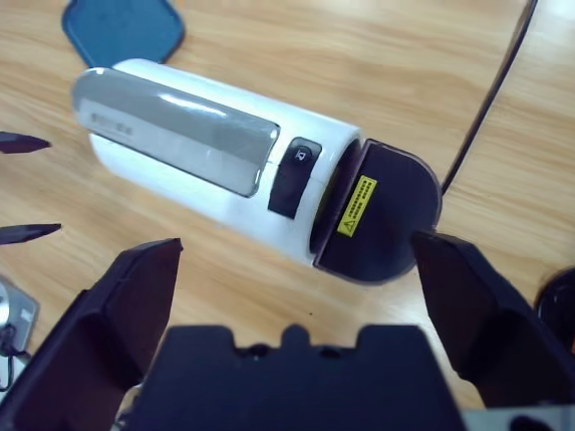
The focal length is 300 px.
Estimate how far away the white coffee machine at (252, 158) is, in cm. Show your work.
Real span ≈ 9.3 cm
Opposite edges: (222, 223), (279, 101)
Span in pixels = √((279 - 222)² + (223 - 101)²) = 135 px
Distance = focal length × real span / span in pixels = 300 × 9.3 / 135 = 20.7 cm
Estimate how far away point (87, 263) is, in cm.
49.9
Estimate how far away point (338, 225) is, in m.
0.226
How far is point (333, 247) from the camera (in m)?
0.227
